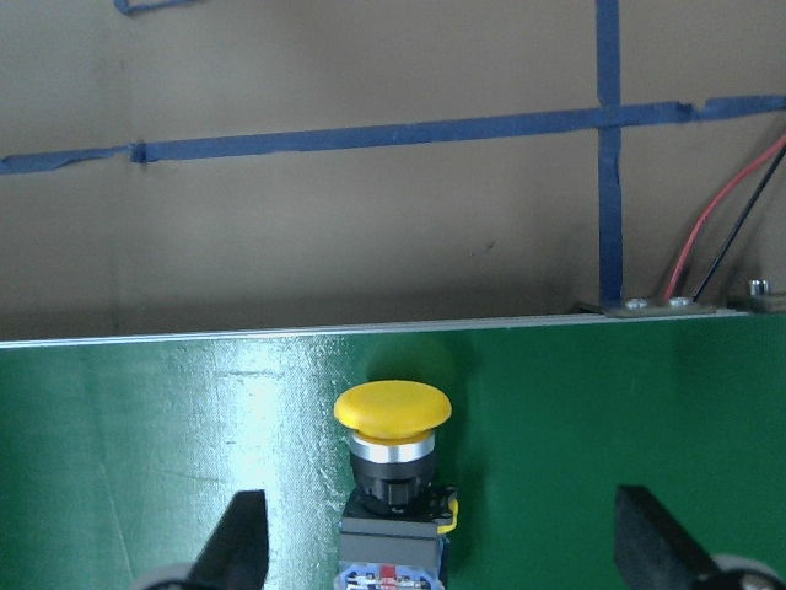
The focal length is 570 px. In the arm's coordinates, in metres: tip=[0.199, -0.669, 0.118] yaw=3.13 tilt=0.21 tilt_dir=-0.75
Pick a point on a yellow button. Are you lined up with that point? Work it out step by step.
Yellow button: at (386, 411)
Spot straight below the gripper: (450, 453)
Offset right in the image ~ -0.020 m
Offset up in the image ~ 0.018 m
Image right, in the arm's axes = (cos(yaw), sin(yaw)) = (cos(3.13), sin(3.13)) = (-1.000, 0.012)
Image up, in the arm's axes = (-sin(yaw), cos(yaw)) = (-0.012, -1.000)
Move = offset right * image right + offset up * image up = -0.020 * (-1.000, 0.012) + 0.018 * (-0.012, -1.000) = (0.020, -0.018) m
New position = tip + move = (0.199, -0.669) + (0.020, -0.018) = (0.219, -0.687) m
Length of the move = sqrt(0.020**2 + (-0.018)**2) = 0.027 m
Lined up (within 0.02 m)? 0.027 >= 0.02, so no
